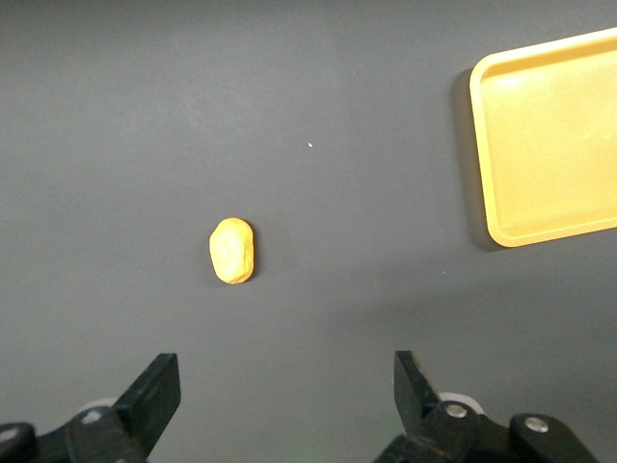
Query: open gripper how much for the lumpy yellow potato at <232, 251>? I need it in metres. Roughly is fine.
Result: 0.06 metres
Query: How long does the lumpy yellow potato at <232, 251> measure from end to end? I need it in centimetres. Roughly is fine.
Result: 9 centimetres
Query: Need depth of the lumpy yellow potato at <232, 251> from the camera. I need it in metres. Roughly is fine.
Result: 0.51 metres
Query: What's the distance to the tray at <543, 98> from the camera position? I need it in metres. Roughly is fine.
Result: 0.52 metres
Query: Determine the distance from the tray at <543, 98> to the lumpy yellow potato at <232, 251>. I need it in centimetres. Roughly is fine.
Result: 48 centimetres
